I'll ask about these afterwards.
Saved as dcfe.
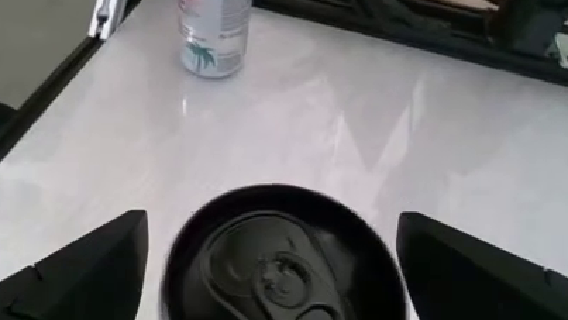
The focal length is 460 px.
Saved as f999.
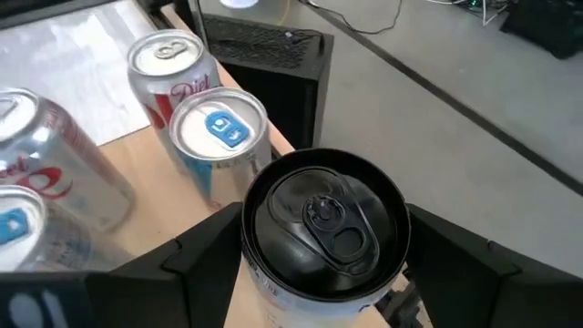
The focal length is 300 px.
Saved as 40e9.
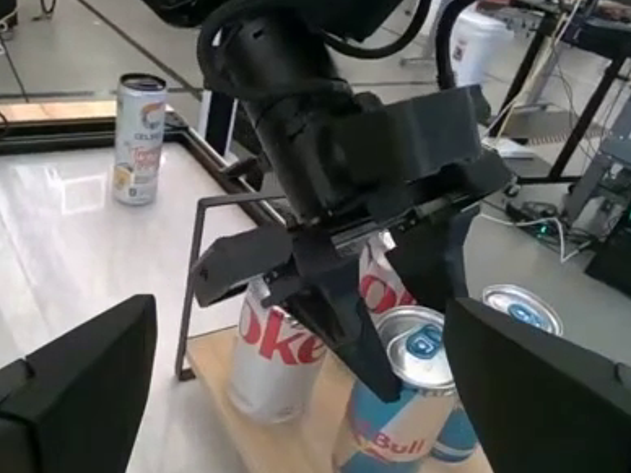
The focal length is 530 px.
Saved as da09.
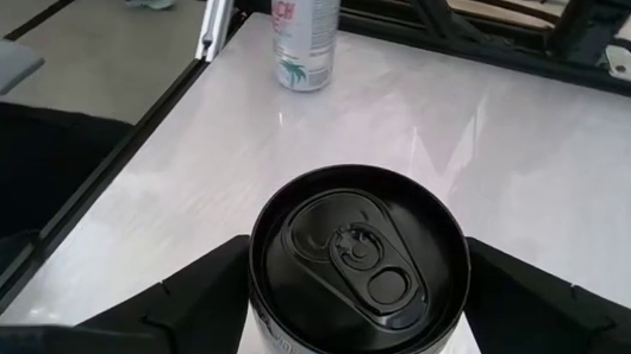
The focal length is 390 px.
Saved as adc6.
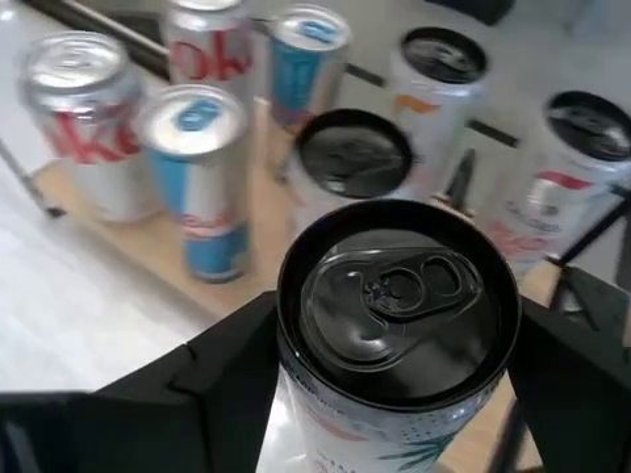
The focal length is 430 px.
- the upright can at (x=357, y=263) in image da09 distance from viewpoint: 3.7 in.
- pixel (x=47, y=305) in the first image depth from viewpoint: 2.3 in.
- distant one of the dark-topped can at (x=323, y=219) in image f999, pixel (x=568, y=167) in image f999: Pixel (x=568, y=167) in image f999.
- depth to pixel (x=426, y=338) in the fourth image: 3.4 in.
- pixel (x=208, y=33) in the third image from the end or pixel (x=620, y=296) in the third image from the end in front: Pixel (x=208, y=33) in the third image from the end.
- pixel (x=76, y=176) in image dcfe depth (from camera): 11.8 in.
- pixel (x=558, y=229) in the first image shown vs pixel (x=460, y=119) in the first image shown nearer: Pixel (x=558, y=229) in the first image shown.
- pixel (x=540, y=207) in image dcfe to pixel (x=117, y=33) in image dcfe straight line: 14.9 in.
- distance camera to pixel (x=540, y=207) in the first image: 14.4 in.
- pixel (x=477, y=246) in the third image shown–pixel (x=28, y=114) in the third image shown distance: 100.7 in.
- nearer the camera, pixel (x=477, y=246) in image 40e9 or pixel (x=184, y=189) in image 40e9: Pixel (x=184, y=189) in image 40e9.
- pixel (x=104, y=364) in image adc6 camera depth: 11.9 in.
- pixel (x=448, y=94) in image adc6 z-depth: 9.1 in.
